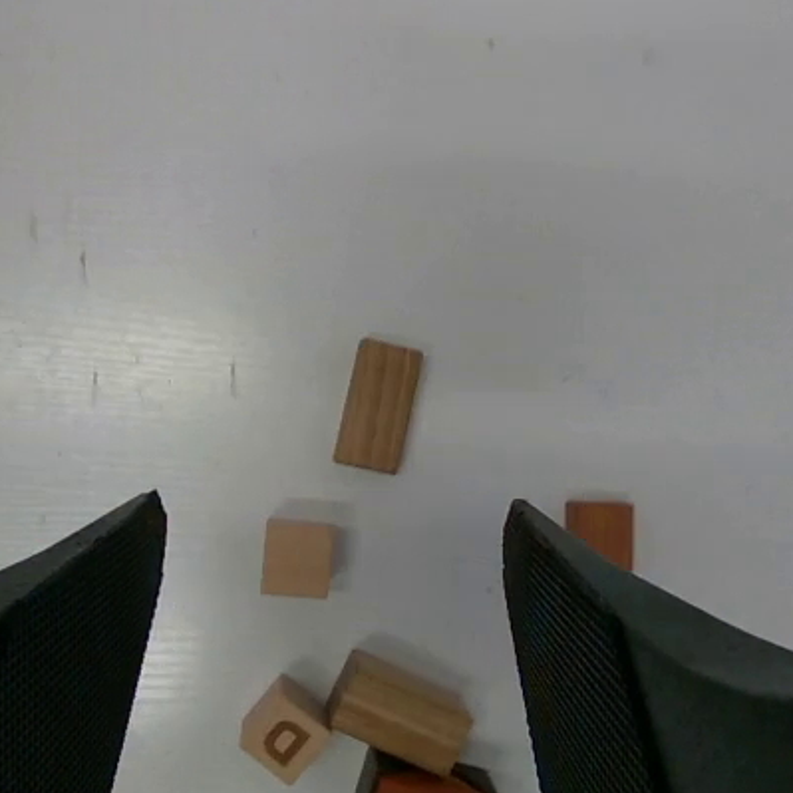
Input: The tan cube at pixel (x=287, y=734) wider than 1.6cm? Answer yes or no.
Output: Yes.
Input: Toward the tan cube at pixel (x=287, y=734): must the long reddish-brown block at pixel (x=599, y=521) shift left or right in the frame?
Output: left
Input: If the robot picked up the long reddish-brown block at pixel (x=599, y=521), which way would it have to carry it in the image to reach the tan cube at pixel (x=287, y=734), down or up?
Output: down
